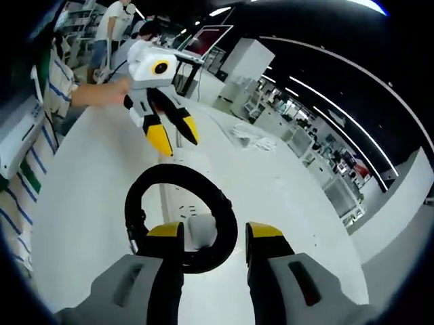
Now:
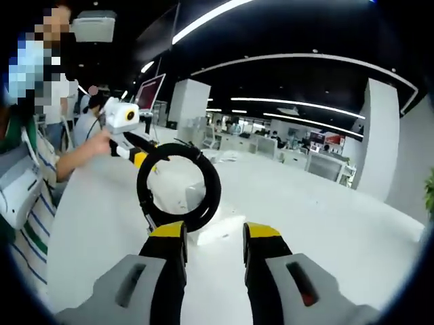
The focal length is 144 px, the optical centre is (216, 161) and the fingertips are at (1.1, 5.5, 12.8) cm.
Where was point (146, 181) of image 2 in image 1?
[141, 196]
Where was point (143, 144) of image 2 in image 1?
[170, 108]
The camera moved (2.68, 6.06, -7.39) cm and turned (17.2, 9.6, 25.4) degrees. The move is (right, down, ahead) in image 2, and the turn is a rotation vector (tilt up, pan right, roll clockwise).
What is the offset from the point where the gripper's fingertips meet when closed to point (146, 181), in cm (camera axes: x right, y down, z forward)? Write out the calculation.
Same point in image 1: (141, 196)
Lens distortion: large, but it mostly cancels out here
Corrected for the turn = (141, 196) rotated by (-17.2, -9.6, -25.4) degrees = (131, 299)
Parallax in y = 299 - 181 = 118 px
Pixels from centre = 299 - 161 = 138 px
Depth = (focal length × move down - pixels from centre × move ahead) / parallax = (144 × 6.06 - 138 × (-7.39)) / 118 = (872.64 - (-1019.82)) / 118 = 1892.46 / 118 = 16.0 cm
Right of the camera ≈ -8.6 cm
Down from the camera ≈ 2.4 cm
From the fingertips = (right, down, depth) - fingertips = (-8.6, 2.4, 16.0) - (1.1, 5.5, 12.8) = (-9.7, -3.1, 3.2) cm
Is that point where the fingertips would close? no
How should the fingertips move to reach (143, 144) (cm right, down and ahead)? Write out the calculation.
Same point in image 1: (170, 108)
Lens distortion: small
Corrected for the turn = (170, 108) rotated by (-17.2, -9.6, -25.4) degrees = (135, 181)
Parallax in y = 181 - 144 = 37 px
Pixels from centre = 181 - 161 = 20 px
Depth = (focal length × move down - pixels from centre × move ahead) / parallax = (144 × 6.06 - 20 × (-7.39)) / 37 = (872.64 - (-147.8)) / 37 = 1020.44 / 37 = 27.6 cm
Right of the camera ≈ -15.4 cm
Down from the camera ≈ -3.6 cm
From the fingertips = (right, down, depth) - fingertips = (-15.4, -3.6, 27.6) - (1.1, 5.5, 12.8) = (-16.5, -9.1, 14.8) cm
Is that point where the fingertips would close? no
